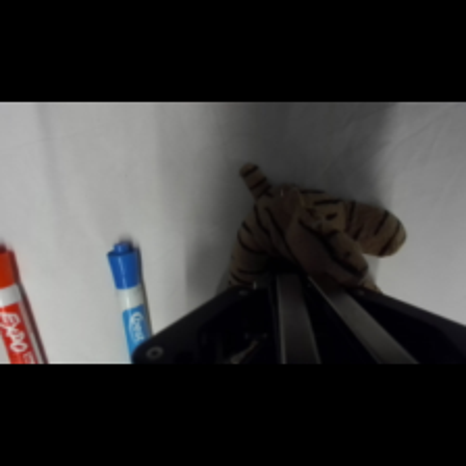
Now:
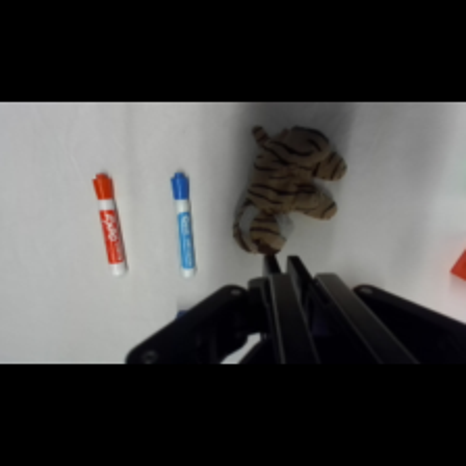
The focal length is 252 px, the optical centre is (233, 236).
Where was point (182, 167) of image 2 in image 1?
[127, 232]
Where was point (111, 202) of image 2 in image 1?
[12, 292]
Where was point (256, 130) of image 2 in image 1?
[248, 171]
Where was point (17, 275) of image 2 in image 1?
out of view
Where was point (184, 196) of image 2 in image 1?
[131, 283]
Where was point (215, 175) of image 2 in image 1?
[183, 245]
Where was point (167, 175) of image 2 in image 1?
[104, 249]
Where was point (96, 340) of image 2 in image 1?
out of view
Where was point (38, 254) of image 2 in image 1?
out of view
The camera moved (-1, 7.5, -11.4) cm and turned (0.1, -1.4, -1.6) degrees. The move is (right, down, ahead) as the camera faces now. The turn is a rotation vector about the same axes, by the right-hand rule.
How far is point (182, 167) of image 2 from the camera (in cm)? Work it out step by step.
Same point in image 1: (127, 232)
Lens distortion: small
With the camera's turn undone = (127, 232) rotated by (-0.1, 1.4, 1.6) degrees = (134, 230)
Disparity in y = 230 − 167 = 63 px
Pixels from centre = 230 − 236 = -6 px
Depth = (focal length × move down − pixels from centre × move ahead) / disparity = (252 × 7.5 − (-6) × (-11.4)) / 63 = (1890 − 68.4) / 63 = 1821.6 / 63 = 28.9 cm
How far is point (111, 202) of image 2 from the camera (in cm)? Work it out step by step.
Same point in image 1: (12, 292)
Lens distortion: small
With the camera's turn undone = (12, 292) rotated by (-0.1, 1.4, 1.6) degrees = (21, 285)
Disparity in x = 21 − 111 = -90 px
Pixels from centre = 21 − 233 = -212 px
Depth = (focal length × move right − pixels from centre × move ahead) / disparity = (252 × (-1) − (-212) × (-11.4)) / (-90) = (-252 − 2416.8) / (-90) = -2668.8 / (-90) = 29.7 cm
